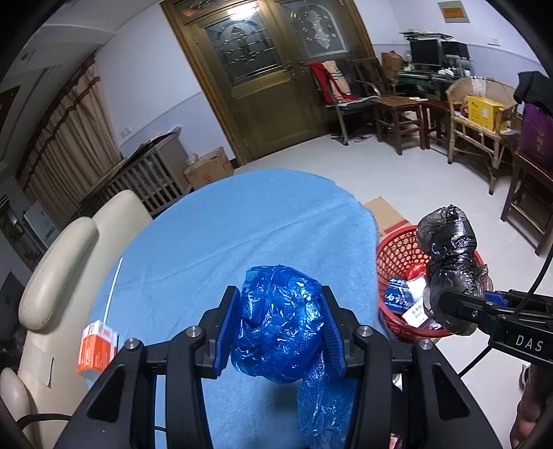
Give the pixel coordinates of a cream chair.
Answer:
[59, 276]

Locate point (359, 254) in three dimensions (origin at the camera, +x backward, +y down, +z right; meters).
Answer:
(-0.324, 0.027, 0.135)

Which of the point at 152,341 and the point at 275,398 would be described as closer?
the point at 275,398

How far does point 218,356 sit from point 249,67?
2.776 metres

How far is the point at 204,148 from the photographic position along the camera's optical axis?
2437mm

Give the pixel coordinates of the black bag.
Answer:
[449,256]

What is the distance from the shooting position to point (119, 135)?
2.043 m

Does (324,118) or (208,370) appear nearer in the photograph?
(208,370)

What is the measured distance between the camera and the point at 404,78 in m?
1.592

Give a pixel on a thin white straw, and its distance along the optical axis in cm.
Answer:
(111, 294), 50.9 cm

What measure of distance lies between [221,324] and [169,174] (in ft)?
7.379

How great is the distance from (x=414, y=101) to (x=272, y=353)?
7.244ft

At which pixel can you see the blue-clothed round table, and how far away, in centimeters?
[242, 235], 47.2 centimeters

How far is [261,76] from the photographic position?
200.3 cm

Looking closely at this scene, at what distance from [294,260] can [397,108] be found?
5.824 ft

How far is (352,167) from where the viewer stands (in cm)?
172.9

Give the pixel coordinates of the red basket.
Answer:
(391, 256)

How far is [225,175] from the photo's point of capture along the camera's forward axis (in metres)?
2.282

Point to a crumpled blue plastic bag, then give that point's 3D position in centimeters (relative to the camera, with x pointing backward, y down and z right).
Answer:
(280,321), at (-9.8, 4.1, 0.2)

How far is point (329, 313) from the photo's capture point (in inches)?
3.59

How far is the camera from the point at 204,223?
0.582 metres

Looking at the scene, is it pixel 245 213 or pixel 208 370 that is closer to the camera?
pixel 208 370

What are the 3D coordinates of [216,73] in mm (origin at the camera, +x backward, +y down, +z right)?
(-1882, -1941, -708)
